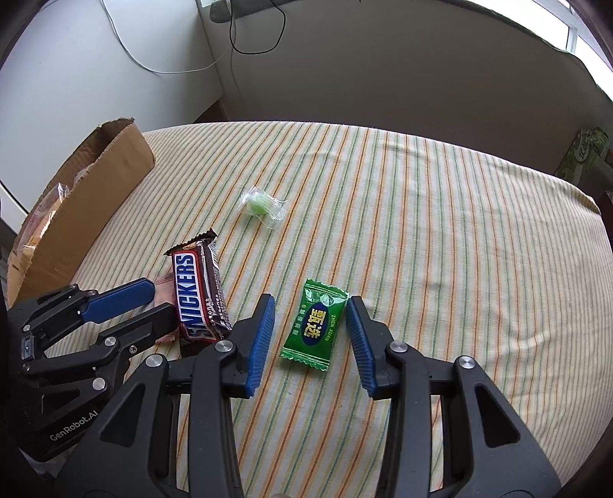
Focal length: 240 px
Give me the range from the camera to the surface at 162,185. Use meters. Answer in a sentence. The depth of the surface at 162,185 is 0.197 m.
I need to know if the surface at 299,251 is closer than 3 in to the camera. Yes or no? no
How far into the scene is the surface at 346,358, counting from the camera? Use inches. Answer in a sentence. The z-distance from the camera to the surface at 346,358 is 4.3 in.
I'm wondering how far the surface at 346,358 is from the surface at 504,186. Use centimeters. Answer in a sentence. The surface at 504,186 and the surface at 346,358 sit about 19.8 cm from each other.
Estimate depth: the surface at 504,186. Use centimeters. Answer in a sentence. In this image, the depth of the surface at 504,186 is roughly 15.4 cm.
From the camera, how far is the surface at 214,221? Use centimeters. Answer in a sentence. Measured from the camera, the surface at 214,221 is 16.6 cm away.
